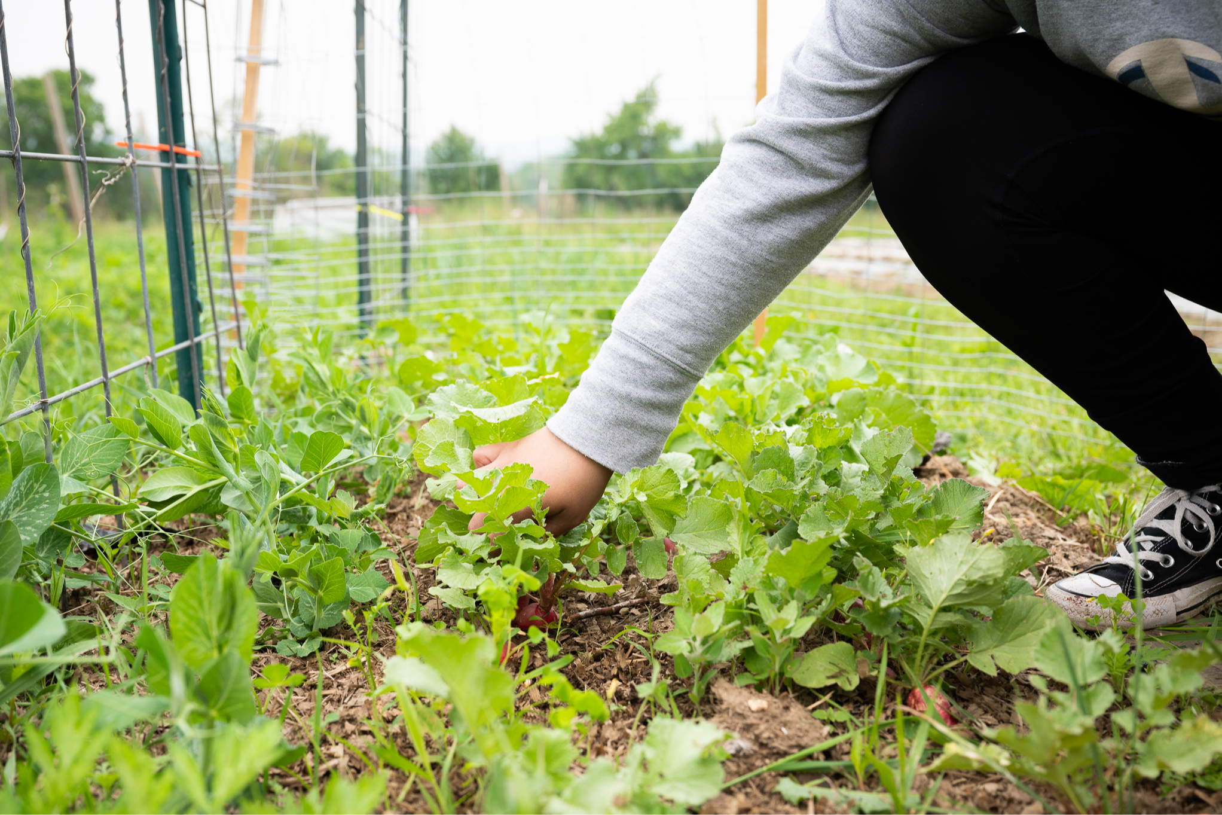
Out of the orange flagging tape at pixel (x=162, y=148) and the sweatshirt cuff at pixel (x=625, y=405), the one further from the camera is the orange flagging tape.
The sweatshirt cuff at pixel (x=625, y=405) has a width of 3.3 inches.
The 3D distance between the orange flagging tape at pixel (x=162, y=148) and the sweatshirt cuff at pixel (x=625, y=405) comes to 20.3 inches.
